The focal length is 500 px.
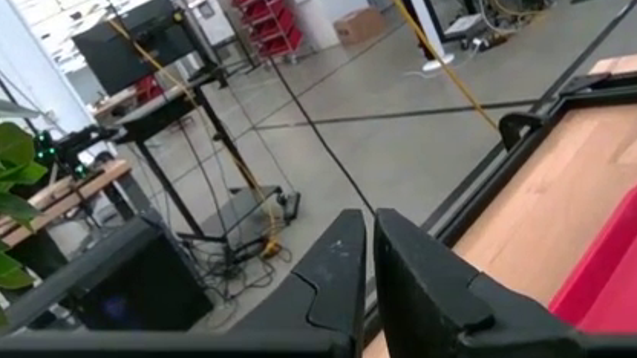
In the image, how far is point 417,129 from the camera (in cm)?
344.2

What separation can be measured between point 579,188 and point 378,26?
611.7 centimetres

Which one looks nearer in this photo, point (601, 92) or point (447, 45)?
point (601, 92)

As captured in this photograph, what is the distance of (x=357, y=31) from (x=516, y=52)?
2854mm

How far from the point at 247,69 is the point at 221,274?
386.0 cm

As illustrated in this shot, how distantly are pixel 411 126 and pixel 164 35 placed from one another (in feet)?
5.812

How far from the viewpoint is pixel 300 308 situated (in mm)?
65

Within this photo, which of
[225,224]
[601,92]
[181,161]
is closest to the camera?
[601,92]

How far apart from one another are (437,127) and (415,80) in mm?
1189

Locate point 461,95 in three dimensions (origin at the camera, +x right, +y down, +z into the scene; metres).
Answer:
(1.047, -0.612, 3.596)

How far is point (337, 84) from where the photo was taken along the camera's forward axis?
539.0 centimetres

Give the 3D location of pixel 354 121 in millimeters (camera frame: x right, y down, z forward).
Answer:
(304, -488, 4172)

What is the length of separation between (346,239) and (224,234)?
3150 mm

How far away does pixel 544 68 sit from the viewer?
336.6 cm

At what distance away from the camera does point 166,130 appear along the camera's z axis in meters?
3.129

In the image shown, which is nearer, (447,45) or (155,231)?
(155,231)

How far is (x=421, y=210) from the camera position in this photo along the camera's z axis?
8.198 feet

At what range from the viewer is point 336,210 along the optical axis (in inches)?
116.13

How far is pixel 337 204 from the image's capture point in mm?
2999

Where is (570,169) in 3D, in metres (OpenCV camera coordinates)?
(0.331, -0.013, 0.648)

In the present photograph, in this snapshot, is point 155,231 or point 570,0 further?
point 570,0

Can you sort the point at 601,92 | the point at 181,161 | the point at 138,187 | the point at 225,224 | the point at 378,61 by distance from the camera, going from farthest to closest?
1. the point at 378,61
2. the point at 181,161
3. the point at 225,224
4. the point at 138,187
5. the point at 601,92

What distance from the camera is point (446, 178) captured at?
104.86 inches
